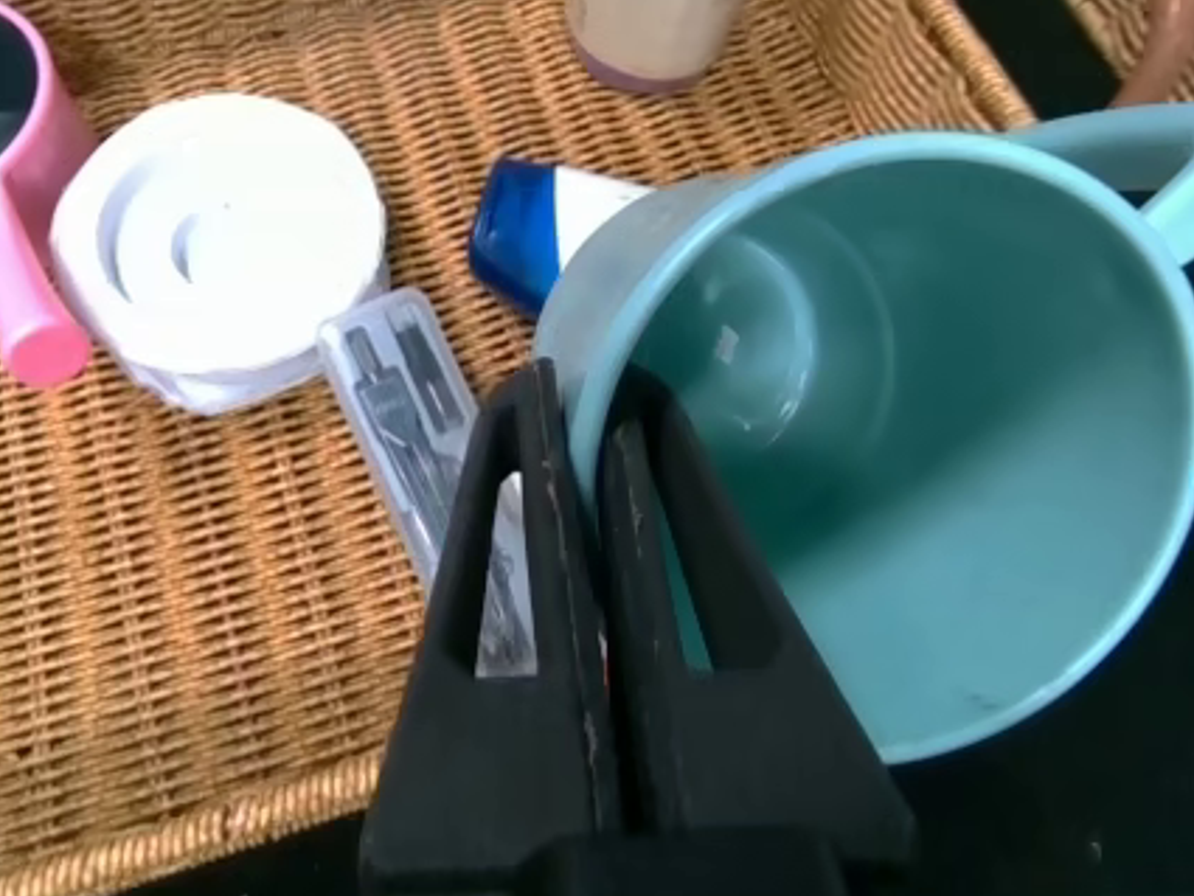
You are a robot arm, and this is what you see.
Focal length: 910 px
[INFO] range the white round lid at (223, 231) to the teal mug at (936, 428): 22.5 centimeters
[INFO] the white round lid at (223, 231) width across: 10.1 centimeters
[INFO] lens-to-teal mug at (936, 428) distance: 16.1 centimeters
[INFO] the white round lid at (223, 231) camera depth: 29.6 centimeters
